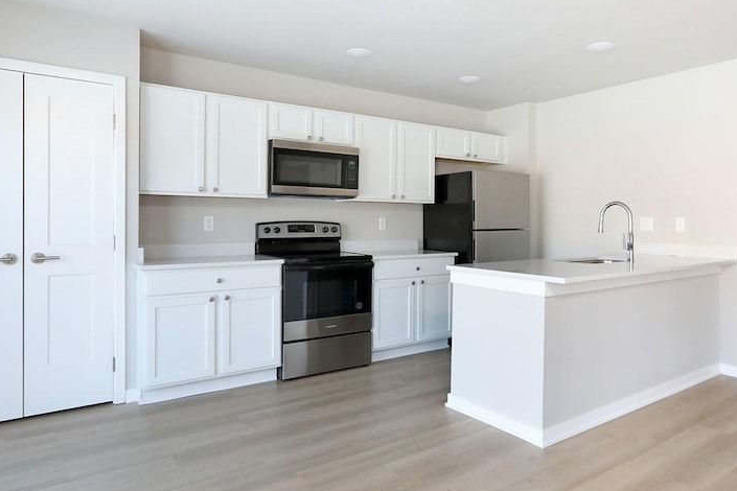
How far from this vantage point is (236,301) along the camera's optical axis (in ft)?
12.4

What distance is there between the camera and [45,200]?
10.9 ft

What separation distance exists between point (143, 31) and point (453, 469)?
3.15 m

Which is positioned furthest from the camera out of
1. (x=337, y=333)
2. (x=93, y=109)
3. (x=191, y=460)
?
(x=337, y=333)

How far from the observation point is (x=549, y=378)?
9.00 feet

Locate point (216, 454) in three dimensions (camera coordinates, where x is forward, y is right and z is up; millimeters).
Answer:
(2790, -719, -1012)

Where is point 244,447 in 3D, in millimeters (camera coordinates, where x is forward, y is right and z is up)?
(2862, -607, -1008)

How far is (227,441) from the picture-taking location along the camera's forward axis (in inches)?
116

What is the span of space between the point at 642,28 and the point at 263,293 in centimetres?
298

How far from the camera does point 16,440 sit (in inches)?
121

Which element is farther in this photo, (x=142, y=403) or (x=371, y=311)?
(x=371, y=311)

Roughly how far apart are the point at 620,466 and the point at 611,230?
2535 millimetres

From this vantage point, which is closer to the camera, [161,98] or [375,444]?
[375,444]

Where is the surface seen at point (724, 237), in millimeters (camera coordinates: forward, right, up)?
(3730, 2610, 56)

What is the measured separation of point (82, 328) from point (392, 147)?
103 inches

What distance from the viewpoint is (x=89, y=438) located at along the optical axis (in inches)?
120

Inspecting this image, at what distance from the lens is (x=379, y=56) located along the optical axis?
12.7 feet

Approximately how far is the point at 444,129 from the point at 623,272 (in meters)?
2.50

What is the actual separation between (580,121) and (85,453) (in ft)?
14.3

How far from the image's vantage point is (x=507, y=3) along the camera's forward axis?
2.84 m

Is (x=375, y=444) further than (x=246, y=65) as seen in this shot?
No

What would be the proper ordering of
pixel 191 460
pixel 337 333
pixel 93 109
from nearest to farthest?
pixel 191 460 → pixel 93 109 → pixel 337 333

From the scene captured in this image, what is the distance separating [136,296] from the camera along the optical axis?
3579mm
